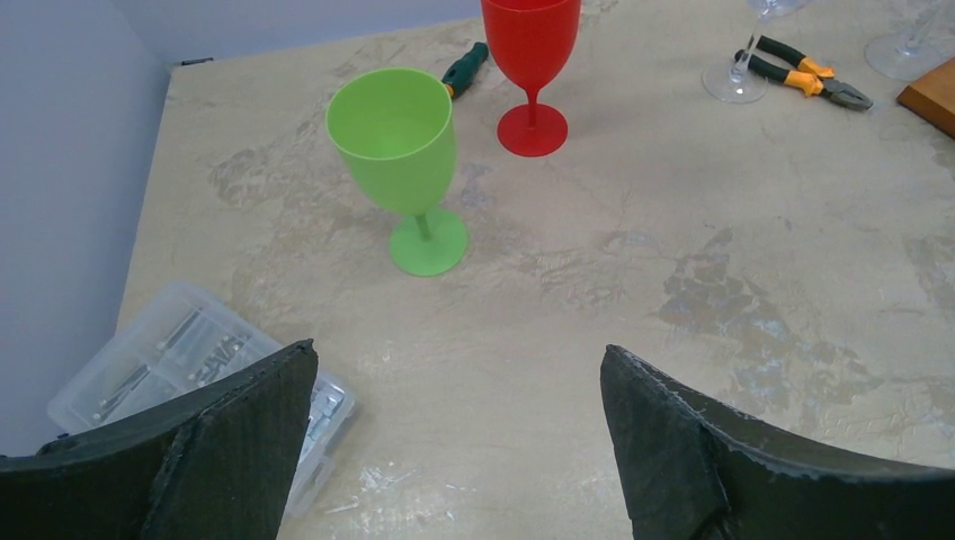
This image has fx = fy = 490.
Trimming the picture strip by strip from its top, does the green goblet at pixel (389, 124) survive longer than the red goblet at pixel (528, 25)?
yes
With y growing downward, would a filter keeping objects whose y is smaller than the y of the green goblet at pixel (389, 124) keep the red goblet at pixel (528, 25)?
yes
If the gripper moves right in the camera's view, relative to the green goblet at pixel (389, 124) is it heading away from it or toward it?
away from it
